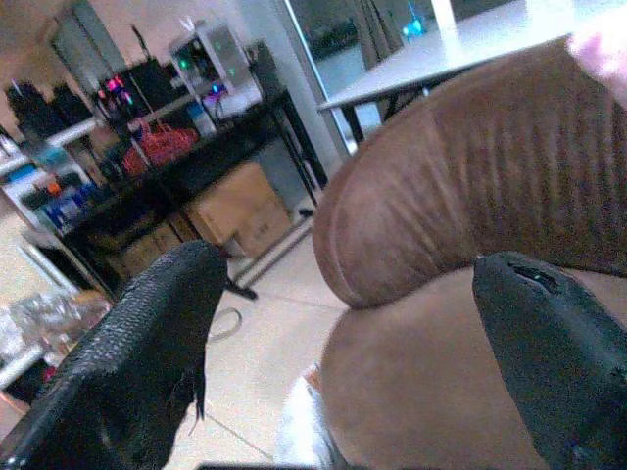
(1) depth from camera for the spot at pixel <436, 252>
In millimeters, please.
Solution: roughly 827 mm
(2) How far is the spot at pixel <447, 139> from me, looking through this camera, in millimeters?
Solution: roughly 768 mm
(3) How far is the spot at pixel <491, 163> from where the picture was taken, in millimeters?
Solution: roughly 727 mm
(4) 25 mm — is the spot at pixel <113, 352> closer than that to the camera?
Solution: no
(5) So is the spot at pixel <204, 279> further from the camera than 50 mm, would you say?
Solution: yes
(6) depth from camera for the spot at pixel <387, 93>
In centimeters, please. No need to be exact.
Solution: roughly 100 cm
